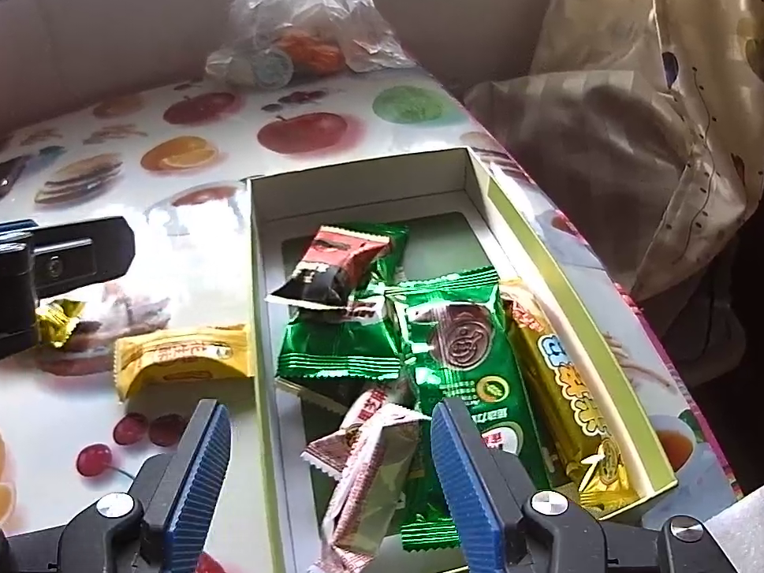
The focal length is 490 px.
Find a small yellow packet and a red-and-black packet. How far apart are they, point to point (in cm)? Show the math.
Small yellow packet: at (191, 354), depth ≈ 22.6 cm
Red-and-black packet: at (335, 265), depth ≈ 22.4 cm
Difference in the image plane ≈ 8.1 cm
Depth difference = 22.6 - 22.4 = 0.2 cm
Total distance = √(difference in the image plane² + depth difference²) = √(8.1² + 0.2²) = 8.1 cm
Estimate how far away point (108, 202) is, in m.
0.378
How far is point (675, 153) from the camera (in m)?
0.472
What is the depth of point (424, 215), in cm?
30.9
